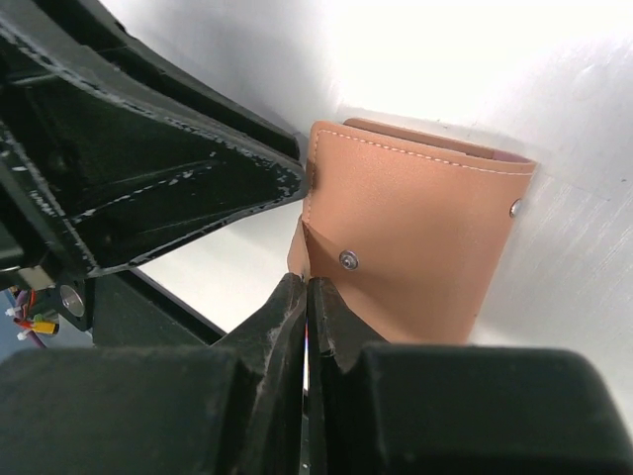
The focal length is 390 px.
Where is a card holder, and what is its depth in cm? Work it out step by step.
Pixel: (407, 218)
Opposite edges: (303, 212), (498, 258)
Size in the image = √((498 − 303)² + (258 − 212)²) = 200 px
Physical size ≈ 7.7 cm
Distance from the camera = focal length × physical size ÷ size in the image = 390 × 7.7 ÷ 200 = 15.0 cm
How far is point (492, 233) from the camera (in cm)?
13.4
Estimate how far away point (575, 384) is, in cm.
3.1
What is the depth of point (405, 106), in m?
0.147
